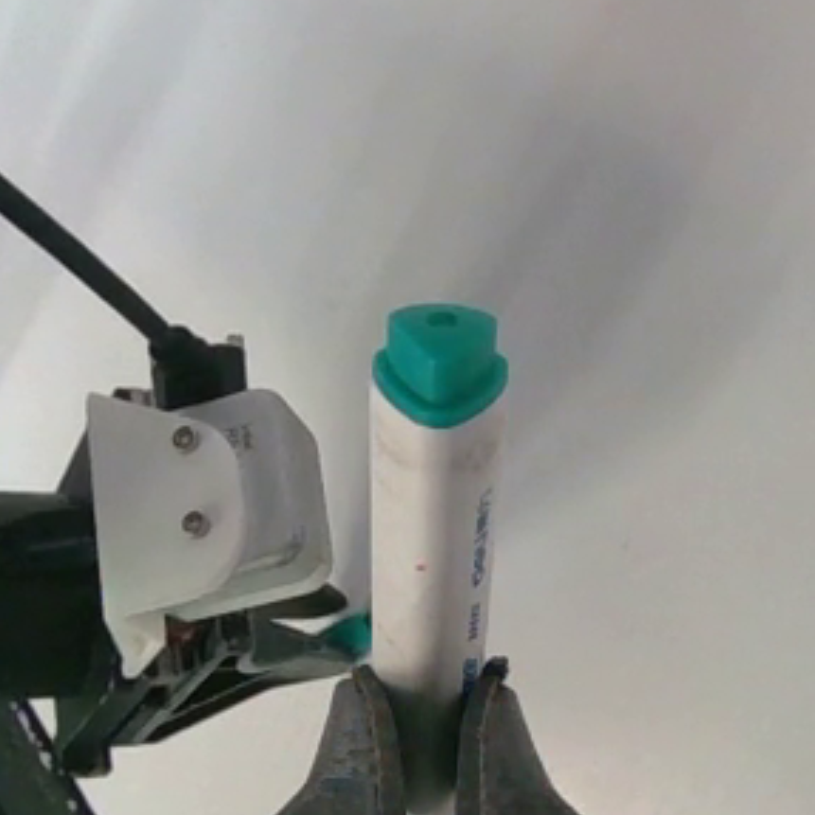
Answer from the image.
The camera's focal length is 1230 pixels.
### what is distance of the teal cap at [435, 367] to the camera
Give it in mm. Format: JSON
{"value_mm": 108}

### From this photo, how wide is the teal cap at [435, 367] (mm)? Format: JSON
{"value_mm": 12}

